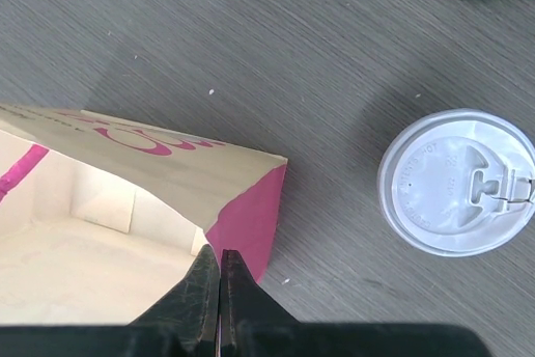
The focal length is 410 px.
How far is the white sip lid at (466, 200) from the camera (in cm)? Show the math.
Actual size: about 8.8 cm
Edge pixels: (437, 113), (483, 252)
Size in pixels = sqrt((483 - 437)^2 + (252 - 113)^2) = 146 px
Depth = focal length * actual size / size in pixels = 410 * 8.8 / 146 = 24.7 cm
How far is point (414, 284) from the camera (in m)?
0.350
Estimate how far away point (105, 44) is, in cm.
38.3
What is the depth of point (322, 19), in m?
0.333
